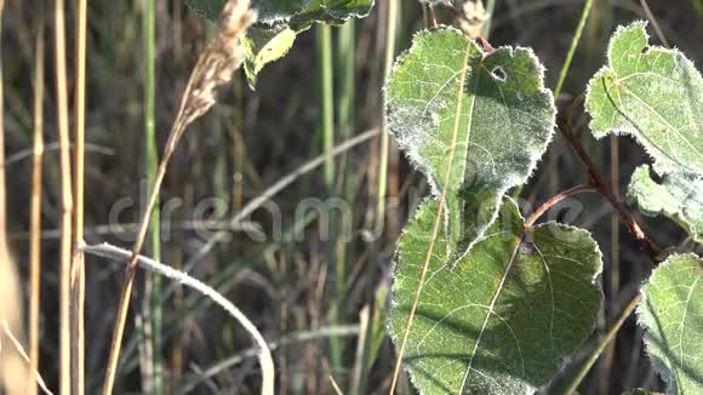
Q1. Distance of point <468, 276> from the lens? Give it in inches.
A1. 15.6 in

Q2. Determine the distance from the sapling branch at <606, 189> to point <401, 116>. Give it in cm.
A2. 6.6 cm

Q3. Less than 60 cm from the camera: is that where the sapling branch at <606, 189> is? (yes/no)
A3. Yes

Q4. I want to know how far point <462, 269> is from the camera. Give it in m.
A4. 0.397 m

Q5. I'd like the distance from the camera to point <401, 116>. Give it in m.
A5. 0.376 m

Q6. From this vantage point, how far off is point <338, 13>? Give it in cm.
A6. 37.8 cm

